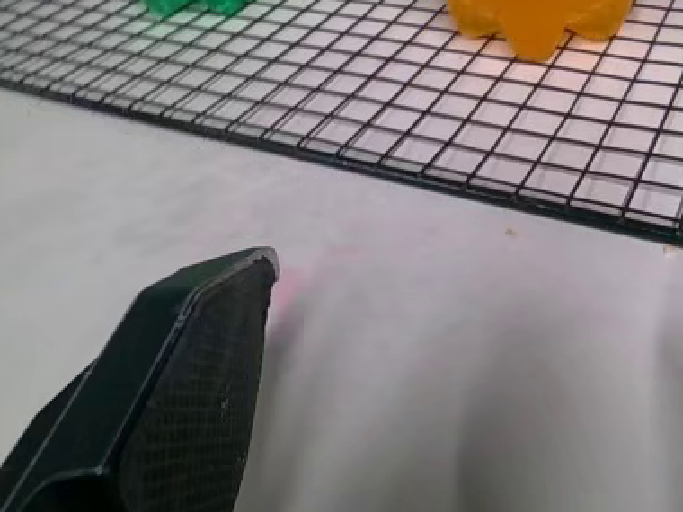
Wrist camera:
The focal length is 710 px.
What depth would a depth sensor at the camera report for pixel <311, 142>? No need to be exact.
0.20 m

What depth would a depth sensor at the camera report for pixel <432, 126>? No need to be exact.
0.19 m

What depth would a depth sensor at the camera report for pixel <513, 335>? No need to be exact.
0.13 m

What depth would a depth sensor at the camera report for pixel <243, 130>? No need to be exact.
0.20 m

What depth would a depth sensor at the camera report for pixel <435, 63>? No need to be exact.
0.22 m

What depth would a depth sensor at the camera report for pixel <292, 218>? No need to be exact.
0.17 m

